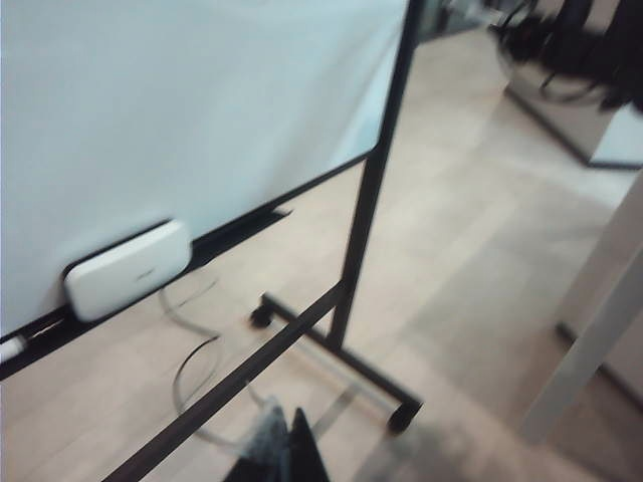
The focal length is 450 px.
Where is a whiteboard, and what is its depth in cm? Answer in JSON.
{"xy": [181, 101], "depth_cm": 44.7}
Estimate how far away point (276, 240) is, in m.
1.704
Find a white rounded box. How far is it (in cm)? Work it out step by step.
Pixel: (128, 267)
Edge pixels: (117, 245), (143, 297)
Size in pixels = sqrt((143 - 117)^2 + (297 - 245)^2) = 58 px
Actual size: about 6.2 cm
Depth = focal length * actual size / size in pixels = 450 * 6.2 / 58 = 48.1 cm
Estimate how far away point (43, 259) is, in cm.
40.6
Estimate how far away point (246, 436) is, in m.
1.087
